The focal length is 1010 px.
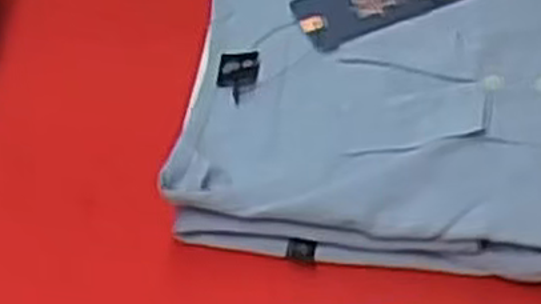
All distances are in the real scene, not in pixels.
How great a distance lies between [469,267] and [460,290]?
0.045 ft

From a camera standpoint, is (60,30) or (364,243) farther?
(60,30)

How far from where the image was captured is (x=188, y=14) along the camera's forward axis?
657mm

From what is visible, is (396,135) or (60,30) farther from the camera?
(60,30)

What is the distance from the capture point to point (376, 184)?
56.5 centimetres

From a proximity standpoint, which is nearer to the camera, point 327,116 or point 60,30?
point 327,116

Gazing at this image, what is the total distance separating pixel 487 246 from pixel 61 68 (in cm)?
28.9

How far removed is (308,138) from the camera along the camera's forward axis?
0.585 m

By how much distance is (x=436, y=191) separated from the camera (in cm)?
56.2

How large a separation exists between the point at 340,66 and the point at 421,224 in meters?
0.122

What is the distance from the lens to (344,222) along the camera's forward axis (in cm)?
55.5

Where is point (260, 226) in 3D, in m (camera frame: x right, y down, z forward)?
(-0.006, 0.041, 0.563)

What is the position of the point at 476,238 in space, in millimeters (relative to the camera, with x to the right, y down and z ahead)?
(111, 47, 548)

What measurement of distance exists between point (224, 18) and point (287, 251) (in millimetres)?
166

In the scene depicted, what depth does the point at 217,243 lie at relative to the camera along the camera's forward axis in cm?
57.4

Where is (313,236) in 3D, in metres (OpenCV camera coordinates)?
(0.024, 0.047, 0.562)

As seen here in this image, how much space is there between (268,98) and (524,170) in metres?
0.153

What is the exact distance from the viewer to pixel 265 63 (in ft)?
2.034

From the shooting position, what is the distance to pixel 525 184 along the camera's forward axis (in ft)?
1.848

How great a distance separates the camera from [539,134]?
0.584 meters

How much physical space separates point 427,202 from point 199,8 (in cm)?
20.5
